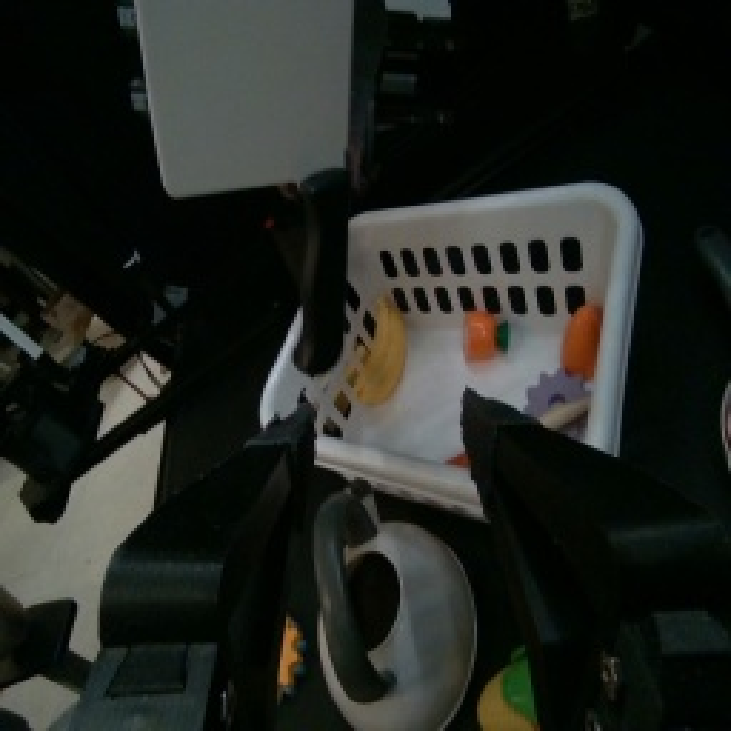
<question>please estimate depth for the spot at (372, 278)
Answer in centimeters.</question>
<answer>47.4 centimeters</answer>
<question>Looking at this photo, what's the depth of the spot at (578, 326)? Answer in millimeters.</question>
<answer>355 millimeters</answer>
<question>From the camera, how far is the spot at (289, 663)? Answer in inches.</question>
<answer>15.0 inches</answer>
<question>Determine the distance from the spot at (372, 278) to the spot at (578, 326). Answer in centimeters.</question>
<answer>20.6 centimeters</answer>
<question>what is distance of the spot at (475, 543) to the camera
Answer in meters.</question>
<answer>0.357 meters</answer>
